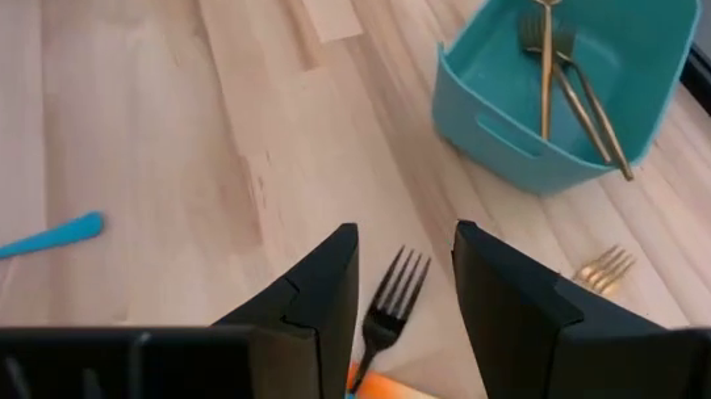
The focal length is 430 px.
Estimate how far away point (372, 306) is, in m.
0.280
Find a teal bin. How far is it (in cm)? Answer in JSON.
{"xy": [479, 112], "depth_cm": 27.2}
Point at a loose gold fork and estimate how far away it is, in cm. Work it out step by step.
Position in the image: (606, 269)
Edge pixels: (592, 260), (620, 280)
Apparent size = √((620 - 592)² + (280 - 260)²) = 34 px
Actual size ≈ 2.3 cm
Depth = focal length × actual size / apparent size = 430 × 2.3 / 34 = 29.1 cm
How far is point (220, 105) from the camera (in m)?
0.347
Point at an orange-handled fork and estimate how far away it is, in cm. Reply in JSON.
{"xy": [393, 301], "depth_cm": 28.3}
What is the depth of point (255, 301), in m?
0.066
